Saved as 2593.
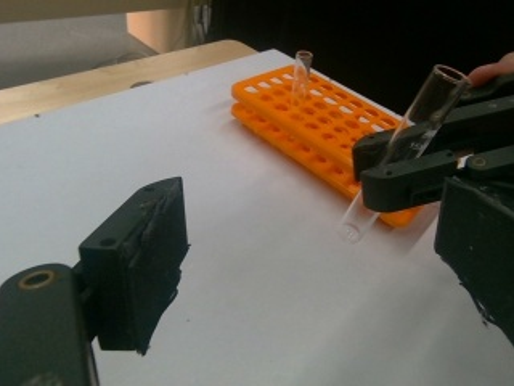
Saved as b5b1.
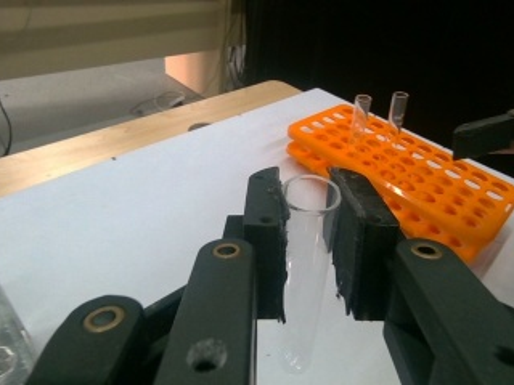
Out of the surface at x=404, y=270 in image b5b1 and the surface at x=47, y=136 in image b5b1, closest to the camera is the surface at x=404, y=270 in image b5b1.
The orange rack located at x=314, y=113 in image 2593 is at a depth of 385 mm.
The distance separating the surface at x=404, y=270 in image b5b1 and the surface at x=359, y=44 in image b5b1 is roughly 1311 mm.
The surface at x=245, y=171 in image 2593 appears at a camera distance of 367 mm.
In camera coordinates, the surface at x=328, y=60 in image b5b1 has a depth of 1338 mm.
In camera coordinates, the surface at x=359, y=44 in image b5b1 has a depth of 1215 mm.
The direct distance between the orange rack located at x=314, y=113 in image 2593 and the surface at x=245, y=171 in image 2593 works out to 102 mm.
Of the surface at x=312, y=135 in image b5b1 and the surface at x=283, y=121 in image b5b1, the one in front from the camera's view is the surface at x=312, y=135 in image b5b1.
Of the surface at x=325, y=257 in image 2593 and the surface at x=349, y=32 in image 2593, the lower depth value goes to the surface at x=325, y=257 in image 2593.
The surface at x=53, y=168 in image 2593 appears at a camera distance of 328 mm.
